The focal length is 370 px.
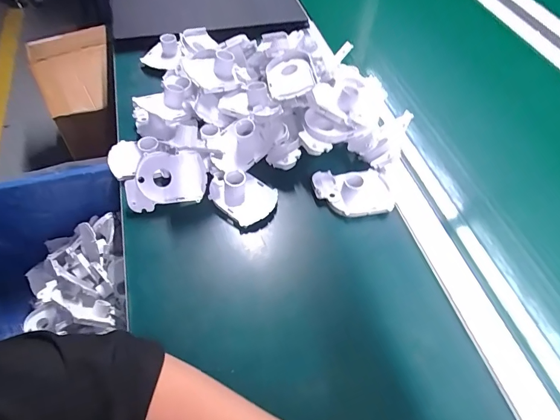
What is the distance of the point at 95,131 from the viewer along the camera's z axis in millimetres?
1033

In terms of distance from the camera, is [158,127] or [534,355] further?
[158,127]

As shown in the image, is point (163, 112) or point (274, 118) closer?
point (274, 118)

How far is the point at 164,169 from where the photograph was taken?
0.460m

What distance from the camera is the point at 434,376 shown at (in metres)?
0.382

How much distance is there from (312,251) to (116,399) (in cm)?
27.0

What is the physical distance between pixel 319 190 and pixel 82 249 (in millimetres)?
533

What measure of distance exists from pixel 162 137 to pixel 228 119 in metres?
0.100

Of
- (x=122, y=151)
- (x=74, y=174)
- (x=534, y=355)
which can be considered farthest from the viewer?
(x=74, y=174)

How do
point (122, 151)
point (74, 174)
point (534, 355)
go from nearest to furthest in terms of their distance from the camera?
point (534, 355) → point (122, 151) → point (74, 174)

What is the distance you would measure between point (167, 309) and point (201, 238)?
0.097 meters

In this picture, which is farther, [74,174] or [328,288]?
[74,174]

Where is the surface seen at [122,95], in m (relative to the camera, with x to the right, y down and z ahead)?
(-0.271, -0.195, 0.626)

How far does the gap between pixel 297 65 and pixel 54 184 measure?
1.624ft

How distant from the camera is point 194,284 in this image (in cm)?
42.9

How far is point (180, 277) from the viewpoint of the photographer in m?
0.433

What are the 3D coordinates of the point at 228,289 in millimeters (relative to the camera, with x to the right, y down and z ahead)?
(-62, 94, 429)

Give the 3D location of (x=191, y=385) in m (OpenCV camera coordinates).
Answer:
(-0.074, 0.147, 0.296)

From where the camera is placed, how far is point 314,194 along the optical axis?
1.611 feet

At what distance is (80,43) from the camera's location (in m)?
1.092

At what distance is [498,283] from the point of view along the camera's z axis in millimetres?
450

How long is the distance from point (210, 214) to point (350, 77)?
30.6 cm

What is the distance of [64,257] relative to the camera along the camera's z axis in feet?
2.387
